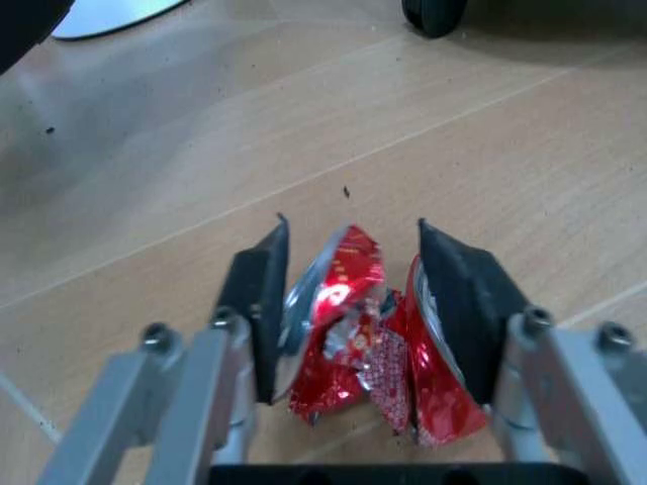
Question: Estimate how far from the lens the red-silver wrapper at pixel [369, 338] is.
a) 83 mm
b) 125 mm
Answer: b)

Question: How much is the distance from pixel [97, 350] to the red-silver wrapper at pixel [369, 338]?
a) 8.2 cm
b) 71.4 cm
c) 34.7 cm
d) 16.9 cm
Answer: d)

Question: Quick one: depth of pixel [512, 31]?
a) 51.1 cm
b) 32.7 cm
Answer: b)

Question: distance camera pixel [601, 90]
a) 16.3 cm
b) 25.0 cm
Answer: b)

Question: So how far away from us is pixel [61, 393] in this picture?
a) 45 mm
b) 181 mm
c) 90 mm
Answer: b)

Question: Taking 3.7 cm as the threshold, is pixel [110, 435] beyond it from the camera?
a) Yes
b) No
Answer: a)

